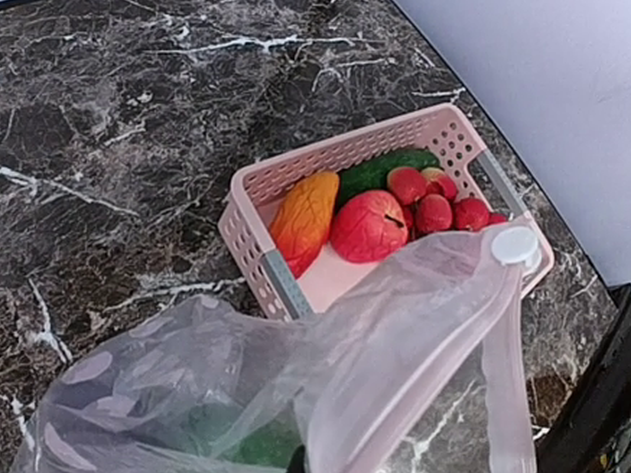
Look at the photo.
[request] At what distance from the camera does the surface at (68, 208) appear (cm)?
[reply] About 37.3 cm.
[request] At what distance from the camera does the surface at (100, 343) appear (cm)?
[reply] About 34.4 cm.
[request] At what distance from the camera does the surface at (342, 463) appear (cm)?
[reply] About 8.0 cm.
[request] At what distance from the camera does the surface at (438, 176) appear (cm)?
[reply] About 48.7 cm.
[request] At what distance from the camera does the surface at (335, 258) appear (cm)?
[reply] About 46.0 cm.
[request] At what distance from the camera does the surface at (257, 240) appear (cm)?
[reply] About 34.5 cm.
